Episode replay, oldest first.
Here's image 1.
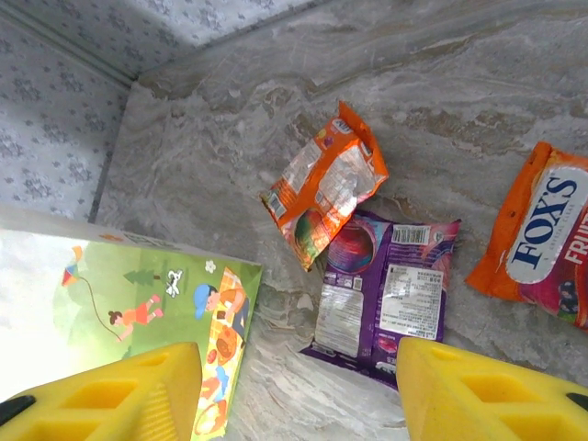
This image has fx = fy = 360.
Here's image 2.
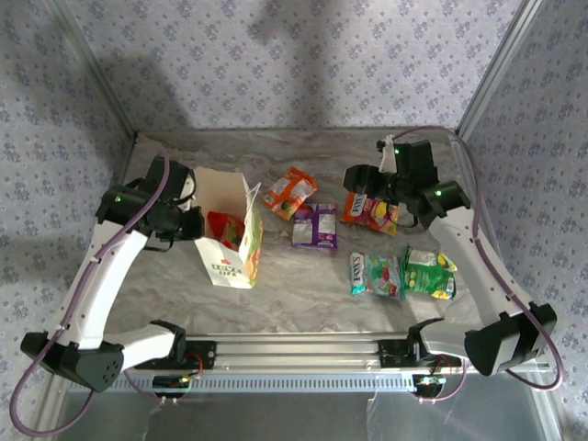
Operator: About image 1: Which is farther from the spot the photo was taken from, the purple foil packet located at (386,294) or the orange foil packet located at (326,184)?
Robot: The orange foil packet
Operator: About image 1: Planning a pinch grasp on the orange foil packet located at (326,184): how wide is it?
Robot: 150mm
